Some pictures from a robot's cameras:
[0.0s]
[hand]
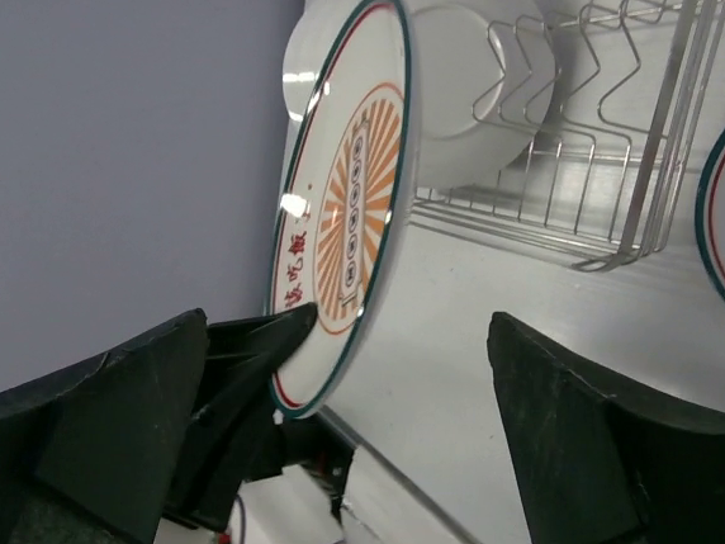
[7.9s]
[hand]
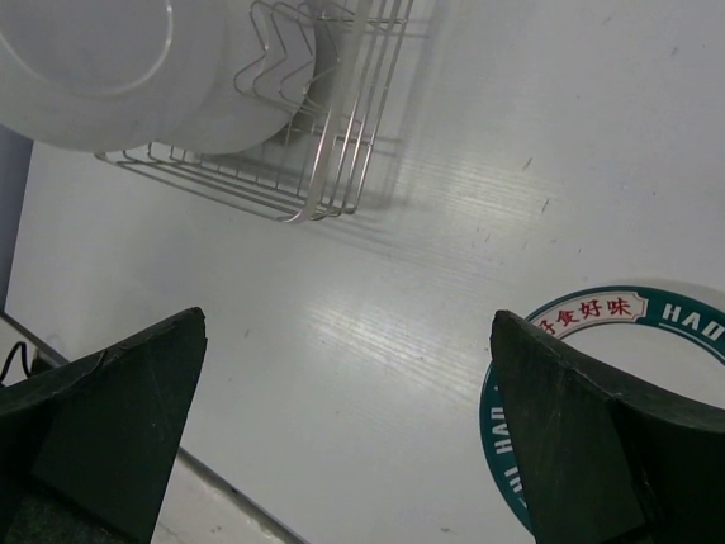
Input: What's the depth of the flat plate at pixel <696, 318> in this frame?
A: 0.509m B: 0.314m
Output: B
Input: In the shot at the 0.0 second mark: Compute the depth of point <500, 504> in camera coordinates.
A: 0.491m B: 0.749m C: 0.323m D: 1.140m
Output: A
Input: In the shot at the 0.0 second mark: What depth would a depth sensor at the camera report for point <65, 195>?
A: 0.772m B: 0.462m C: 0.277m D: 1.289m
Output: A
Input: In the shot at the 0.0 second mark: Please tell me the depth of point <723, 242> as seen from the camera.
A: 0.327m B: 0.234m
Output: A
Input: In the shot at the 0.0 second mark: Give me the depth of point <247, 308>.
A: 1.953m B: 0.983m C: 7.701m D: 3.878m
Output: B
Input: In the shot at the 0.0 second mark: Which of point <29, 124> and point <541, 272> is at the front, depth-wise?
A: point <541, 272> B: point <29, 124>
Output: A
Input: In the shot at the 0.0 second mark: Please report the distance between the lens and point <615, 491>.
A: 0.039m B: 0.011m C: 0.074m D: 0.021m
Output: C
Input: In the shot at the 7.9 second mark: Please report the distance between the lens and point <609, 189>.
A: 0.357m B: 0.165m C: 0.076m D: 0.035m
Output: A
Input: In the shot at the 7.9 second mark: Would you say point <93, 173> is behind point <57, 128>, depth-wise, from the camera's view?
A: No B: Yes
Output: B
